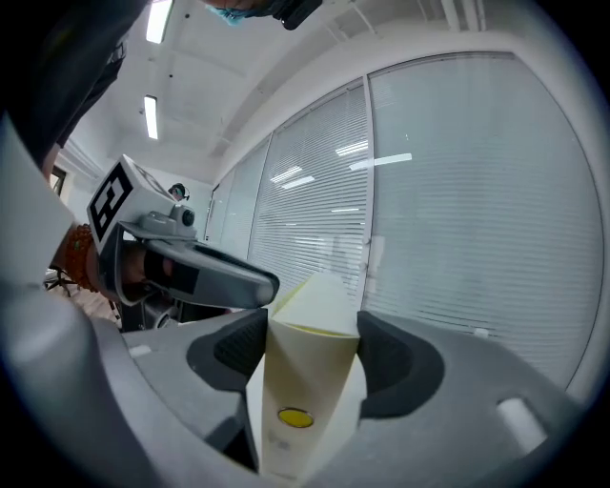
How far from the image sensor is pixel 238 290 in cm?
9.0

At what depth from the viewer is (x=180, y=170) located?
272.0 cm

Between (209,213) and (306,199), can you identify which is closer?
(306,199)

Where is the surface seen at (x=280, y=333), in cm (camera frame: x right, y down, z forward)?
(-1.6, 5.5, 7.7)

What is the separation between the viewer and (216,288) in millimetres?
84

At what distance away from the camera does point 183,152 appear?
2616 millimetres

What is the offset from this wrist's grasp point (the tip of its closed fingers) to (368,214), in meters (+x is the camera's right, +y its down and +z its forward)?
(0.273, -0.170, 0.483)

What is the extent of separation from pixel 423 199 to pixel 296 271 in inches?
28.56

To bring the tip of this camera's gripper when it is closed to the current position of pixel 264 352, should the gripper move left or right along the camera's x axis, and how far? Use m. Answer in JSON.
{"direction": "left", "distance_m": 0.022}

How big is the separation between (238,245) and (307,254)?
3.304 feet

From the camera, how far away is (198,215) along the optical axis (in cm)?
309.0

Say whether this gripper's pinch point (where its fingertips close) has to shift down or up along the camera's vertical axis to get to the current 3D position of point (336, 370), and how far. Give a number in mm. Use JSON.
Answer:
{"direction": "down", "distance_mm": 28}

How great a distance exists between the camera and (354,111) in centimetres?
70.7

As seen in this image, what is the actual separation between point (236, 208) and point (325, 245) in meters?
1.46

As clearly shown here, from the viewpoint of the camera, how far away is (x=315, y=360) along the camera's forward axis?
0.07 m

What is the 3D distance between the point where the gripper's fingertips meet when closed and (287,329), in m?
0.03

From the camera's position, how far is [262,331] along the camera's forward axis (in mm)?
80

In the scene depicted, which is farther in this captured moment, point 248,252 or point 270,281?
point 248,252

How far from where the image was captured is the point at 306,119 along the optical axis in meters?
1.03

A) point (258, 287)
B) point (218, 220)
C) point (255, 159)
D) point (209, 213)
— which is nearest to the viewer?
point (258, 287)

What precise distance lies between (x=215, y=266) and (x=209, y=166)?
4.49m

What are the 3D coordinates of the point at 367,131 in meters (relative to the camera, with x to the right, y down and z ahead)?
(0.329, -0.603, 0.633)

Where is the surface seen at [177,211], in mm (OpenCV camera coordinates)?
(-129, -31, 114)

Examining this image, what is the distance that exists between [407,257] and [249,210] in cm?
142.5

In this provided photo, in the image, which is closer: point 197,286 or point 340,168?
point 197,286

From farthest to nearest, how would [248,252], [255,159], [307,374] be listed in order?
1. [255,159]
2. [248,252]
3. [307,374]

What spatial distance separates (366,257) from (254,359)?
573 millimetres
